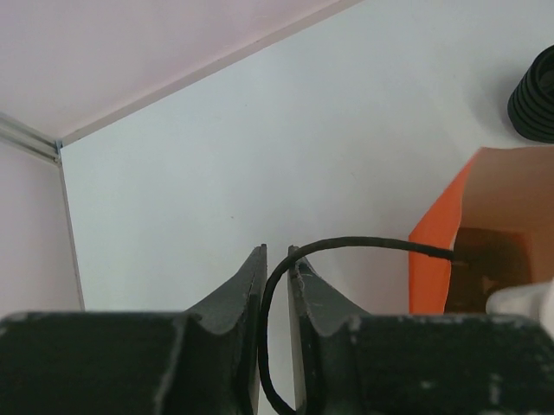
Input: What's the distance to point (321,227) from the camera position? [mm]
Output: About 440mm
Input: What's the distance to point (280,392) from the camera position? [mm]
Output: About 401mm
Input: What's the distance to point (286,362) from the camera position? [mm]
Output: About 408mm
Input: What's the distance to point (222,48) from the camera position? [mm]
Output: About 535mm
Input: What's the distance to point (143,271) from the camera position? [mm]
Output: About 482mm
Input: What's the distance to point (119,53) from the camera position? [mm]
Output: About 484mm
